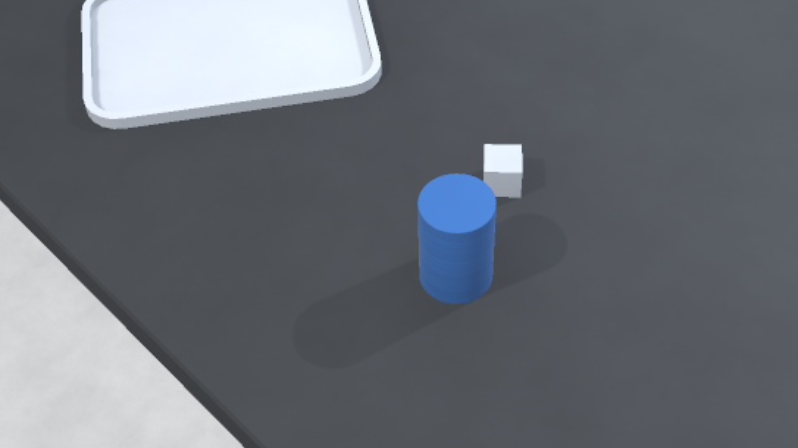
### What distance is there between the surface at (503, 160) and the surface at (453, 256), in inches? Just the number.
4.3

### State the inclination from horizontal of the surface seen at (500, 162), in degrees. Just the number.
0

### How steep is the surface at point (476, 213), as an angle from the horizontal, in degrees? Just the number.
0

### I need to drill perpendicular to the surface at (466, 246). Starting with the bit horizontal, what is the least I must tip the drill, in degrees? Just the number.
0

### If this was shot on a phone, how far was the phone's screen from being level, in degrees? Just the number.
39

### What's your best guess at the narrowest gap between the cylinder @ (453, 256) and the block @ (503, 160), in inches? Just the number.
1.8

